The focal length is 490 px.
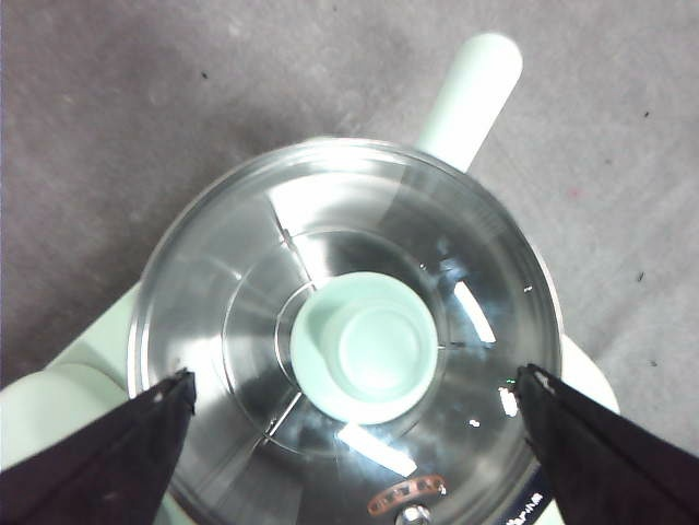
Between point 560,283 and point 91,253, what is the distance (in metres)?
0.31

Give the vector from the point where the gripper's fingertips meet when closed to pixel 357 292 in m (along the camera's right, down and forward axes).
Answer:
(-0.001, -0.020, 0.033)

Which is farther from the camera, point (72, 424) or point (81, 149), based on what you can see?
point (81, 149)

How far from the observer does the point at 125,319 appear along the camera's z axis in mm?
252

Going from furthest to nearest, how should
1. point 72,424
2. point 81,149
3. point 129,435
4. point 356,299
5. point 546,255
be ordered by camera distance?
point 546,255, point 81,149, point 72,424, point 356,299, point 129,435

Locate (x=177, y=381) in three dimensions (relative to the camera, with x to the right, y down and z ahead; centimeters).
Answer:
(-4.1, 2.7, 11.3)

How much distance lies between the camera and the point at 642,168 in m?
0.37

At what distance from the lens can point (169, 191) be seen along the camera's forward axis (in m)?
0.32

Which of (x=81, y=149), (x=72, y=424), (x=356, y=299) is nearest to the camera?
(x=356, y=299)

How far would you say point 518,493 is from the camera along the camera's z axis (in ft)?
0.60

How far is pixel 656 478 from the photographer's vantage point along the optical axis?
0.243 feet

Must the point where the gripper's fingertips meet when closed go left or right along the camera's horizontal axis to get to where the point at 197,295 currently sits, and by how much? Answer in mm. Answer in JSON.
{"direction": "left", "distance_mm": 60}

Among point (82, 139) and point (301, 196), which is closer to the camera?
point (301, 196)

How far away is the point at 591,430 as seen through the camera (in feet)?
0.29

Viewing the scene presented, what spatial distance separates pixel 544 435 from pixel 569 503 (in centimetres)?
1.3

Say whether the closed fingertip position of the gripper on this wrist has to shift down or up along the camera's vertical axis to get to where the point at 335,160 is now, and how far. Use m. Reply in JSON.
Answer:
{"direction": "up", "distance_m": 0.068}

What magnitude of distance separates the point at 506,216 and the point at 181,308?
12.8 cm

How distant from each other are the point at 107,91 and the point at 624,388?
0.40 metres

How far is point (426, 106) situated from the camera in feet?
1.16

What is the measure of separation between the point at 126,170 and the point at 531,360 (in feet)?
0.88

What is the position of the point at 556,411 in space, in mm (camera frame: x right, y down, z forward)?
(40, 30, 101)

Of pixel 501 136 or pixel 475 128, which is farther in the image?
pixel 501 136

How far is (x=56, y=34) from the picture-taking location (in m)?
0.32

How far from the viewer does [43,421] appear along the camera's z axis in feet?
0.69

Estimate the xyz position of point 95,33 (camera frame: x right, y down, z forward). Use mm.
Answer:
(-172, -151, 326)

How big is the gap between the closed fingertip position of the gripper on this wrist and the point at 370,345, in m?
0.02

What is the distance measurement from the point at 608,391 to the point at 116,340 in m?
0.27
